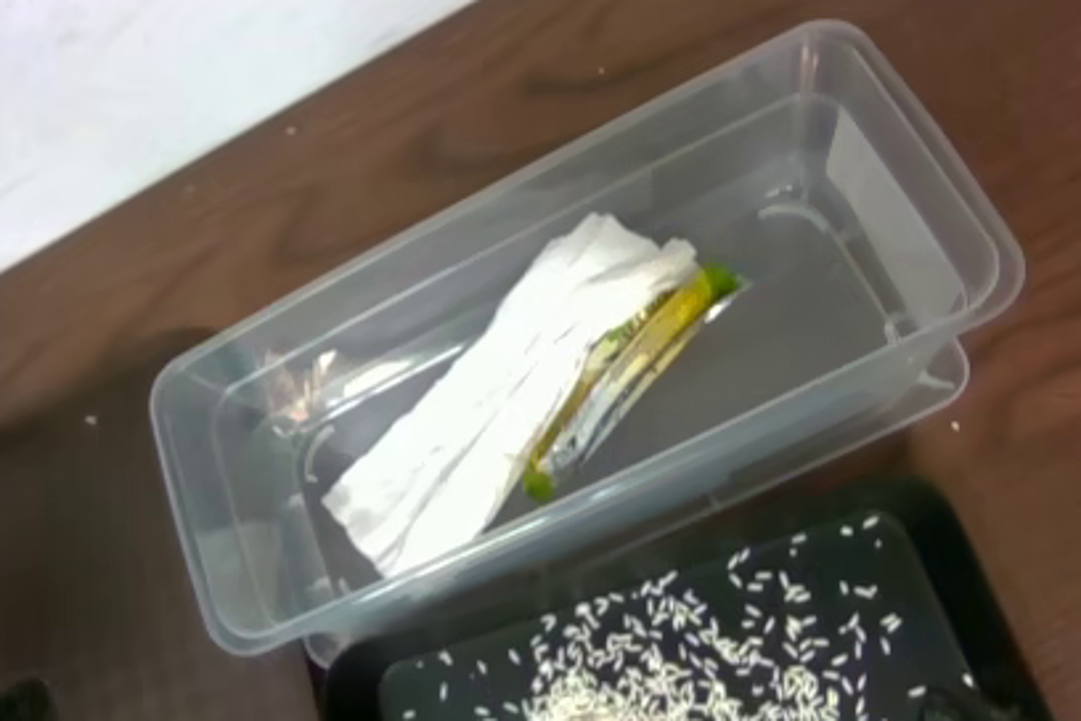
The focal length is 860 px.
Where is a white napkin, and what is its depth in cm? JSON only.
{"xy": [414, 499], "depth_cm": 40.8}
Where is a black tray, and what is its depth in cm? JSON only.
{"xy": [910, 557], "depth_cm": 35.6}
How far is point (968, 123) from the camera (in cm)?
39.7
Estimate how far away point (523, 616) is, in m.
0.40
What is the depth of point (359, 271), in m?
0.37
